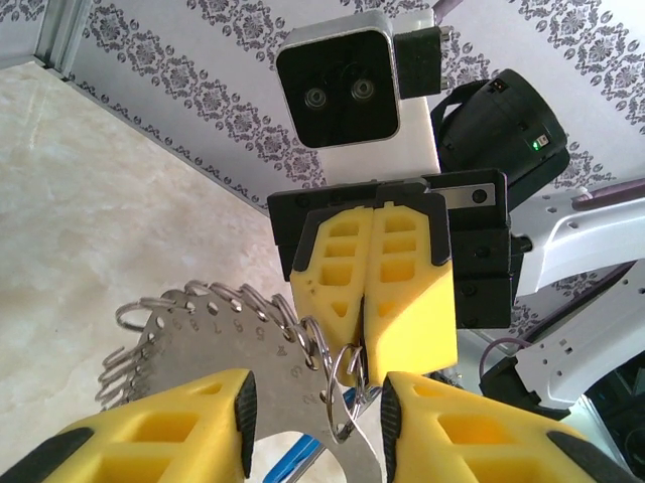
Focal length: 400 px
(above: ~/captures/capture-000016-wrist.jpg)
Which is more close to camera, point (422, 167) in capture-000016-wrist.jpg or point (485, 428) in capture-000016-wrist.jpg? point (485, 428) in capture-000016-wrist.jpg
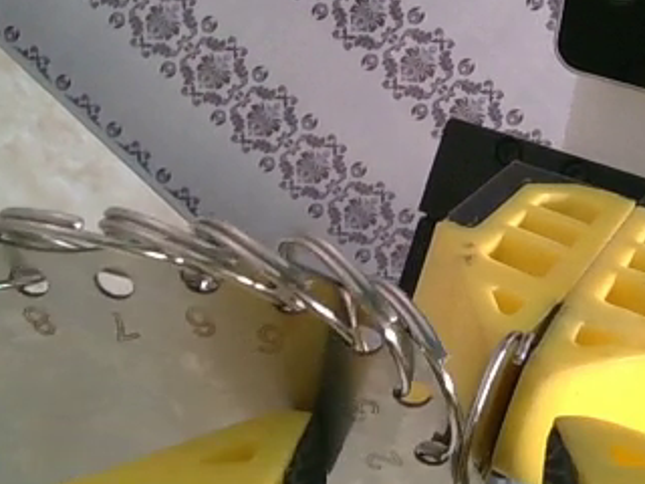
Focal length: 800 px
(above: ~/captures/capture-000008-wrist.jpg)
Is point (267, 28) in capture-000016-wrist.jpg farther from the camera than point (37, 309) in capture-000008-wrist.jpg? yes
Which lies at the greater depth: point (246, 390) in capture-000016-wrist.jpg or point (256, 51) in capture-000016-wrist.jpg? point (256, 51) in capture-000016-wrist.jpg
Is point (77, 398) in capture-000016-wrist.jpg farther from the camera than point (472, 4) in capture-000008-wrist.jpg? no
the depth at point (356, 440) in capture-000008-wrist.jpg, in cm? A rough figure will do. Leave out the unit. 10
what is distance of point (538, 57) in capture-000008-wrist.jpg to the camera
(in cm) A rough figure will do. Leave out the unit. 63
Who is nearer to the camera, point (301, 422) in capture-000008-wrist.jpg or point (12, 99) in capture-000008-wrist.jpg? point (301, 422) in capture-000008-wrist.jpg
